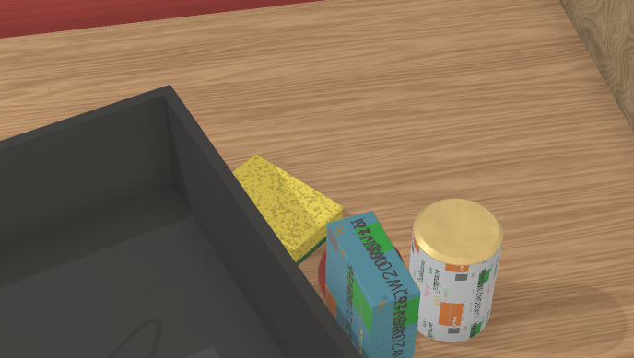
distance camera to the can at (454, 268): 0.989 metres
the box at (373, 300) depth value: 0.875 metres
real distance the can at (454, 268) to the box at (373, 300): 0.135 metres
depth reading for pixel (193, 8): 1.405 metres
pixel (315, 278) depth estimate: 1.113 metres
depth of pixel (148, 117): 1.115 metres
